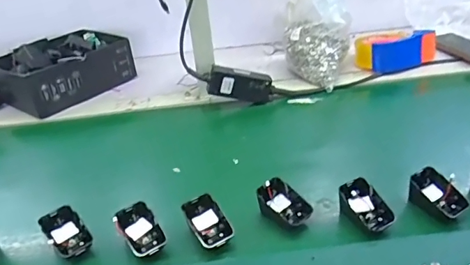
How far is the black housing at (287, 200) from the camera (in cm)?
55.2
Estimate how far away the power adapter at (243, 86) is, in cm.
80.9
